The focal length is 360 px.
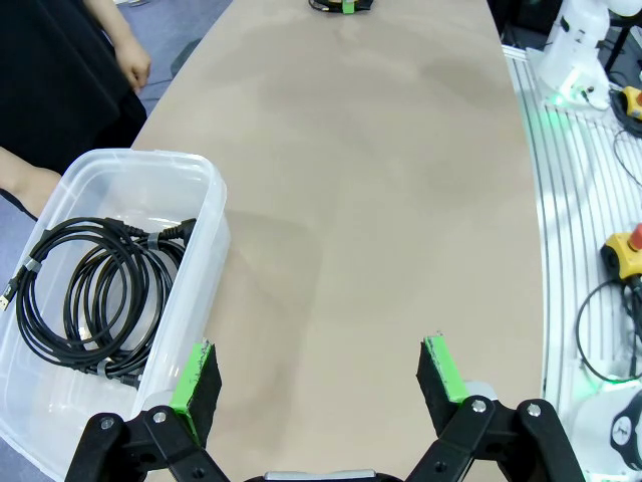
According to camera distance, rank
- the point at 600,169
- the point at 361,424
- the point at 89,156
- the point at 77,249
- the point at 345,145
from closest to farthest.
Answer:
1. the point at 361,424
2. the point at 89,156
3. the point at 77,249
4. the point at 345,145
5. the point at 600,169

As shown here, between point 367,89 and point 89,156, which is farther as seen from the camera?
point 367,89

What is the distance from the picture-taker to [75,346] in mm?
324

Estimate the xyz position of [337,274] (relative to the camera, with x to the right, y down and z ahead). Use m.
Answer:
(0.019, 0.030, 0.395)

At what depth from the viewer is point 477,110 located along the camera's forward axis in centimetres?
49.8

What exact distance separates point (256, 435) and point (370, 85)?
19.84 inches

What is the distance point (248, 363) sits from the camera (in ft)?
1.173

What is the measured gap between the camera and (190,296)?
295mm

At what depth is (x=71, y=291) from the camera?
0.354 metres

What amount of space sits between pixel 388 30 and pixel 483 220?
429mm

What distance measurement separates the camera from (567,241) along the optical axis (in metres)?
0.553

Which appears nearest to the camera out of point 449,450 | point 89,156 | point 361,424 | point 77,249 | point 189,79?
point 449,450

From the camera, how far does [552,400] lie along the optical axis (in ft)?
1.448

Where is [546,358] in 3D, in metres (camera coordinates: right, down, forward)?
(0.351, 0.173, 0.470)

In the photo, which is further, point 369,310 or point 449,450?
point 369,310

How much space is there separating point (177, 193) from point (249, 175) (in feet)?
0.371

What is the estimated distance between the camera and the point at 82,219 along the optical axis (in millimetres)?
329

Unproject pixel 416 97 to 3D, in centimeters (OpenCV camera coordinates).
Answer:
(14.7, -22.8, 51.1)

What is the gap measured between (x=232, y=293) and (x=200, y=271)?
0.292 ft

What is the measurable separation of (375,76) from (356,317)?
0.387 metres

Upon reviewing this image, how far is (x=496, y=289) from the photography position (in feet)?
1.235

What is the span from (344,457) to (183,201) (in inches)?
12.59
